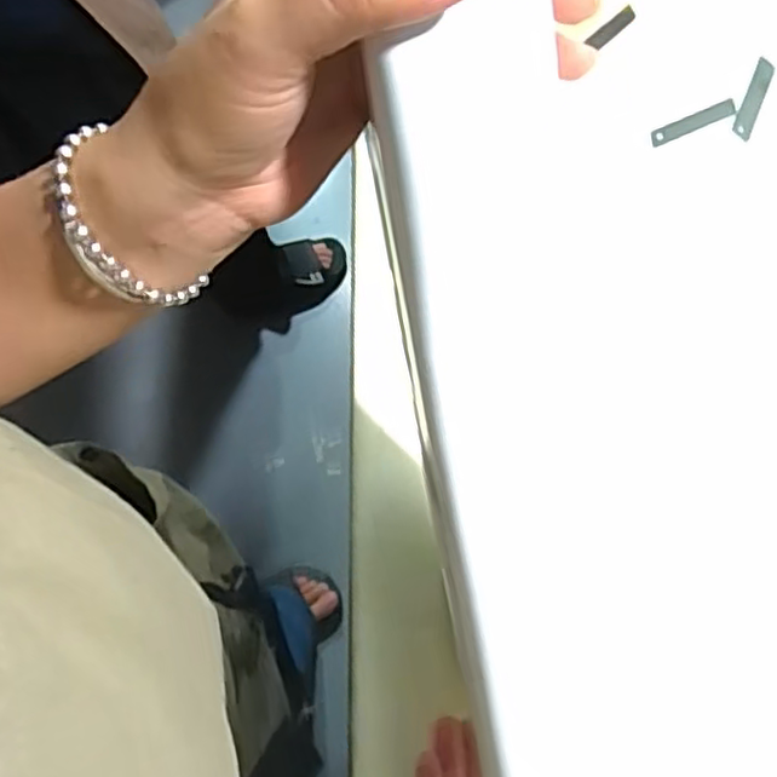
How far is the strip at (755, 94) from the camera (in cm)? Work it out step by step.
Endpoints: (769, 60), (738, 138)
Real size ≈ 7.1 cm
Size in pixels = √((769 − 738)² + (138 − 60)²) = 84 px
Focal length ≈ 780 px
Depth = focal length × real size / size in pixels = 780 × 7.1 / 84 = 65.9 cm
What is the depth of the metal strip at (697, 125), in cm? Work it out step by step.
Endpoints: (650, 141), (736, 106)
Real size ≈ 7.8 cm
Size in pixels = √((736 − 650)² + (141 − 106)²) = 93 px
Depth = focal length × real size / size in pixels = 780 × 7.8 / 93 = 65.4 cm
